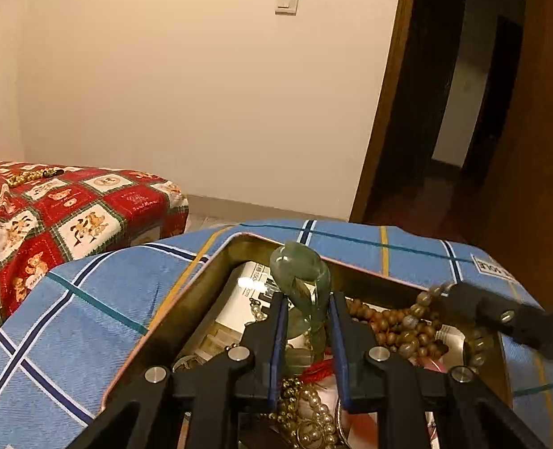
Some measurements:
1. How much distance separates the camera from the blue plaid cloth seen at (79, 324) in centimetres?
14.7
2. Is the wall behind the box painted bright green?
No, the wall is a plain cream or off-white colour.
3. How far back from the lens is the open doorway seen at (445, 101) in centimetres?
214.7
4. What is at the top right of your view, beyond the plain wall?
An open doorway
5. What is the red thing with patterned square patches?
It is a patterned cloth with pictures of teddy bears on it.
